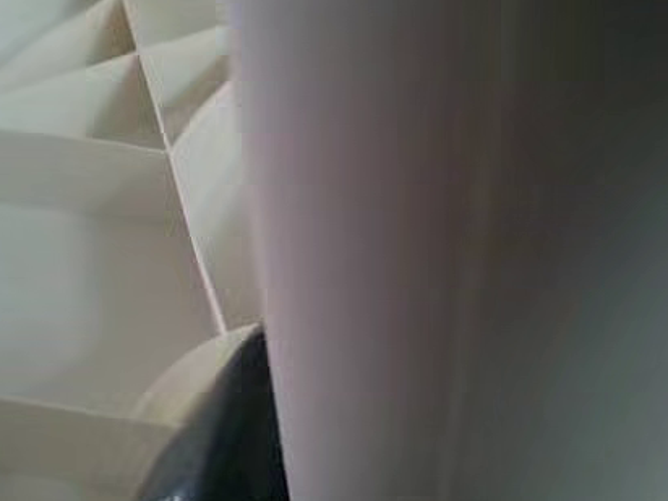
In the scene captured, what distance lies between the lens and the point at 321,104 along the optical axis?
4.9cm

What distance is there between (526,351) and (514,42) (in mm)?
23

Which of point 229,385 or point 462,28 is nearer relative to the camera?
point 462,28

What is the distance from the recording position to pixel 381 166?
48 millimetres

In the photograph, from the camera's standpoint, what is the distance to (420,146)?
4.6 cm

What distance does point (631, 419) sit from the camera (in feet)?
0.171

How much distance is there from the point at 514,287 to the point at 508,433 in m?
0.014

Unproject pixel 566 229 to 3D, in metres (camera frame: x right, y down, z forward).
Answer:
(0.016, -0.002, 0.045)

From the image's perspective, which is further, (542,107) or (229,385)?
(229,385)

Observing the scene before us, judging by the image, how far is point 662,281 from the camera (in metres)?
0.046

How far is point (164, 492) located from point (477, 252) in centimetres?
3.6

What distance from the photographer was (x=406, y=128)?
4.6 cm

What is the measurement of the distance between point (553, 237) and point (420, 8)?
0.059ft

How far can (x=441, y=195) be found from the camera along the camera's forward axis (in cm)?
4.6

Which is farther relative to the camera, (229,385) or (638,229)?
(229,385)

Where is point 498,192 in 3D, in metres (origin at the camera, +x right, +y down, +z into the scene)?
(0.011, -0.004, 0.045)

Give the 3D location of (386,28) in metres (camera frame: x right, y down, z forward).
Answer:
(0.004, -0.015, 0.044)

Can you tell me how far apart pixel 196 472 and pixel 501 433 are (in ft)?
0.090

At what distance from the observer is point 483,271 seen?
4.8 centimetres

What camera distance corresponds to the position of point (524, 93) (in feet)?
0.136
